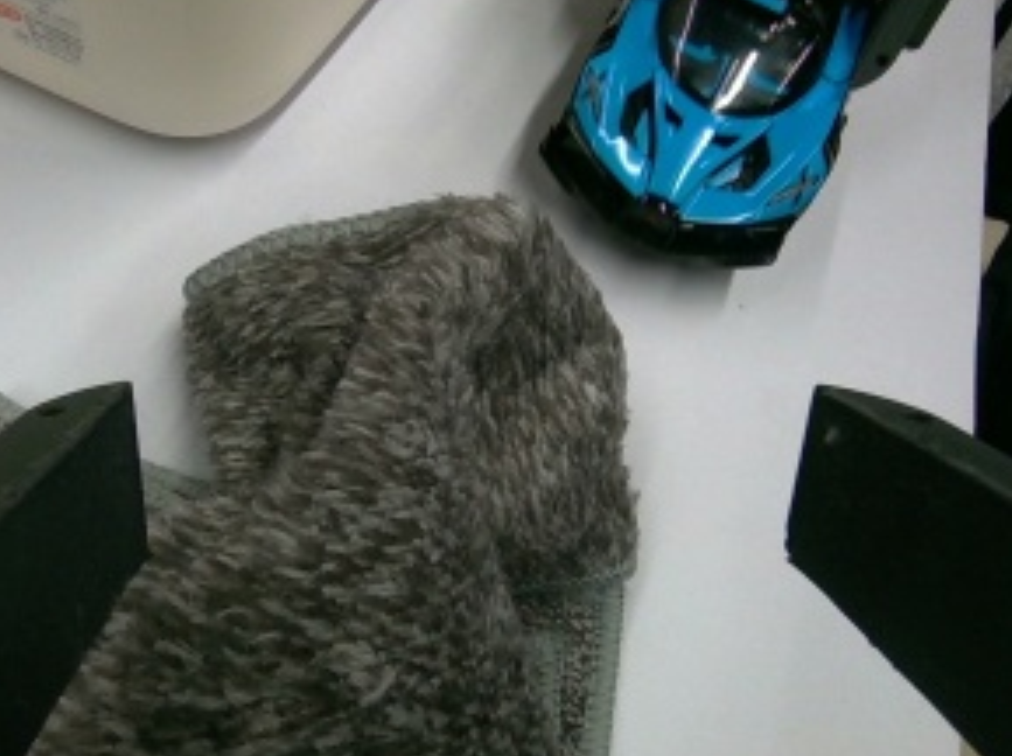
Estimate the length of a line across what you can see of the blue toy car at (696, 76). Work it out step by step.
Physical span ≈ 6.5 cm
Edge pixels: (596, 47), (841, 120)
Span in pixels = √((841 − 596)² + (120 − 47)²) = 256 px
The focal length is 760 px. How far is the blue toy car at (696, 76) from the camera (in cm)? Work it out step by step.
Distance = focal length × physical span / span in pixels = 760 × 6.5 / 256 = 19.3 cm
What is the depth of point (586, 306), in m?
0.152
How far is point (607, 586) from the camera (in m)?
0.157
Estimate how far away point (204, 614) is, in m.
0.093
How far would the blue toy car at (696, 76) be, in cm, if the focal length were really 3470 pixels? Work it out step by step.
Distance = focal length × physical span / span in pixels = 3470 × 6.5 / 256 = 88.1 cm
